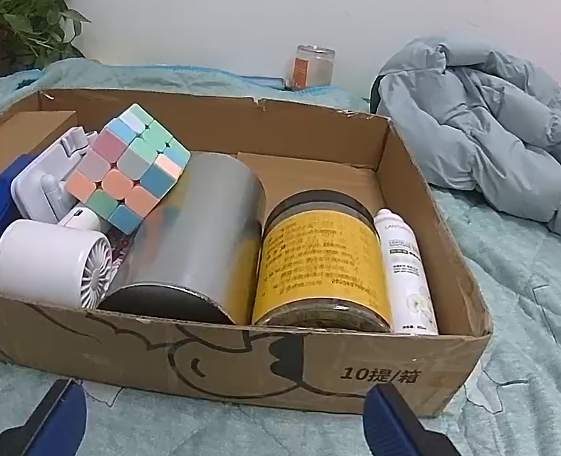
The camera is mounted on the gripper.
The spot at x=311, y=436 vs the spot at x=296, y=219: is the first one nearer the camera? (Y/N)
Y

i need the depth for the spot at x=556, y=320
Depth: 34.8 cm.

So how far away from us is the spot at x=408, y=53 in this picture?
Maybe 60.7 cm.

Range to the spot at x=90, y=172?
I'd say 26.2 cm.

